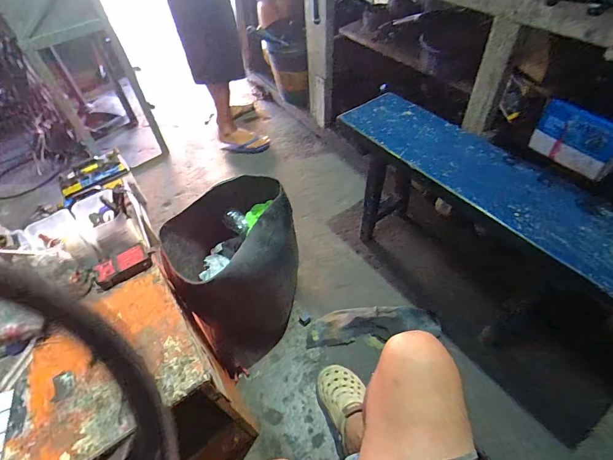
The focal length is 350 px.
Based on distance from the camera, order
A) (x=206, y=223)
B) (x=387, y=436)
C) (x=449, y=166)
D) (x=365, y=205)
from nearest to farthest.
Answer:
(x=387, y=436) → (x=449, y=166) → (x=206, y=223) → (x=365, y=205)

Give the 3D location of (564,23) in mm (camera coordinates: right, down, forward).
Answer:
(536, -429, 723)

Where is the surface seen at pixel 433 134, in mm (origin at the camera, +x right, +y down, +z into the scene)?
(370, -277, 1016)

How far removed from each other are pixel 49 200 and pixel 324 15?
1.522 metres

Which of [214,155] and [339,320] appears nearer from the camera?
[339,320]

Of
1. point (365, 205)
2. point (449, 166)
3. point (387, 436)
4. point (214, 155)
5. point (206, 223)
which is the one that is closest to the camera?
point (387, 436)

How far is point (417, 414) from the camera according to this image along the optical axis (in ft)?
1.585

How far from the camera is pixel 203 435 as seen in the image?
0.760m

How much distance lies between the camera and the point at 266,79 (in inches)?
77.25

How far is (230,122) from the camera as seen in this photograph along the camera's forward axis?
1.657 metres

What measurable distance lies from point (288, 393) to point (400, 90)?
1.171 m

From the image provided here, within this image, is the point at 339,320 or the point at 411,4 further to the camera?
the point at 411,4

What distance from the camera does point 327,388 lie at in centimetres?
96.2

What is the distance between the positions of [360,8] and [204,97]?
4.388ft

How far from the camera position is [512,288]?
3.104 feet

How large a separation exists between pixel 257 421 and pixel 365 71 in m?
1.398

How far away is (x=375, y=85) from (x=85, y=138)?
4.254 ft

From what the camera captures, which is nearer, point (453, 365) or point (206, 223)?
point (453, 365)

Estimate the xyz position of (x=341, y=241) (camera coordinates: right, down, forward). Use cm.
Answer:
(13.2, 4.3, 132.8)

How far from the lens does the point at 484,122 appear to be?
38.67 inches

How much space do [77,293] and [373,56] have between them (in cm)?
137.0

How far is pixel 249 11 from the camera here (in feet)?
6.495

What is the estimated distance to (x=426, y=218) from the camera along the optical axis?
1.333 metres
